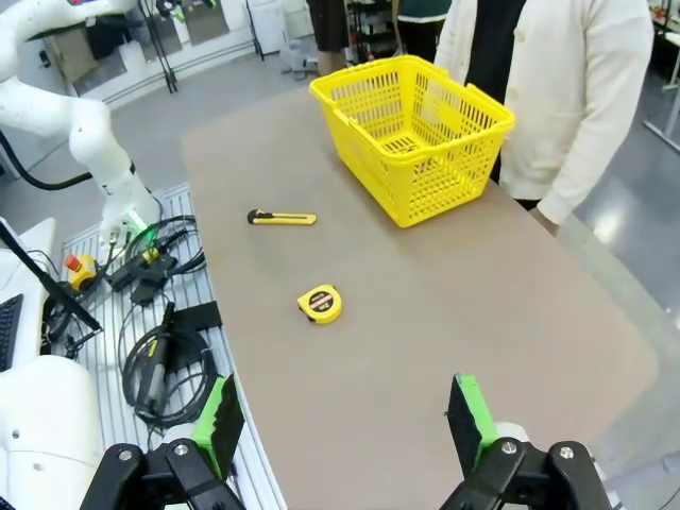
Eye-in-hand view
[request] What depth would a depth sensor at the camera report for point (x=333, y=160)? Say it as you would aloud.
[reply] Eighty-six centimetres
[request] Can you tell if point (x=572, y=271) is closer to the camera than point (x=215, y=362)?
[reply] Yes
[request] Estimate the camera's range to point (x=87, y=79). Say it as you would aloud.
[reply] Three hundred forty-two centimetres
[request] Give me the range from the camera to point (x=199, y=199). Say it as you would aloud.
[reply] Eighty-four centimetres
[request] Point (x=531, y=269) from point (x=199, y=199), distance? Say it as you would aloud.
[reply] Seventy-one centimetres
